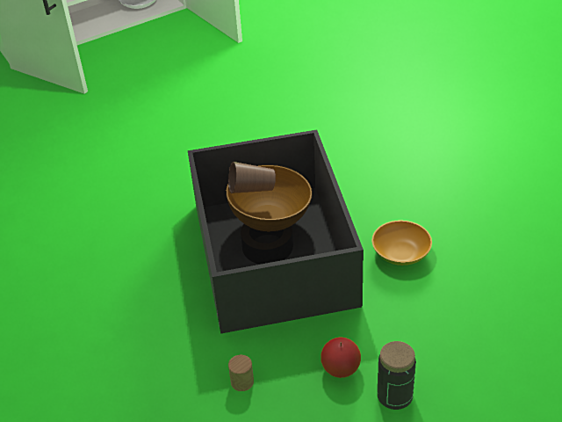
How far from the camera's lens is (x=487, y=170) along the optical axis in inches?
84.09

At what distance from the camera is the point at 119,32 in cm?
269.5

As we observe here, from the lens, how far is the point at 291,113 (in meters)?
2.345

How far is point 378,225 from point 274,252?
0.264m

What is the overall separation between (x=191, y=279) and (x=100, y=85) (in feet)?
2.704

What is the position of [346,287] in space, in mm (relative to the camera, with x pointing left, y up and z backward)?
(-133, -156, -1784)

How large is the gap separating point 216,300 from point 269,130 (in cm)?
69.1

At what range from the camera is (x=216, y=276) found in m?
1.687

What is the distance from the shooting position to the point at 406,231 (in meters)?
1.971

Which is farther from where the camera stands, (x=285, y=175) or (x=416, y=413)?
(x=285, y=175)

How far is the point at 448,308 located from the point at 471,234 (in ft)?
0.757

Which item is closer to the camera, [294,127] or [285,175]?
[285,175]

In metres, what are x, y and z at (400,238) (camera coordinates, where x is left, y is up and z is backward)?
(-0.269, -0.062, -1.970)

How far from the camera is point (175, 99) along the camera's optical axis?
2.419 meters

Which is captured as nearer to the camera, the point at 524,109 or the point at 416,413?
the point at 416,413

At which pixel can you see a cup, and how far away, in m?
(250, 178), 1.888 m

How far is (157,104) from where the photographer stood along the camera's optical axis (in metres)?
2.408

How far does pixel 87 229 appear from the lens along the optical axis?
205.0cm
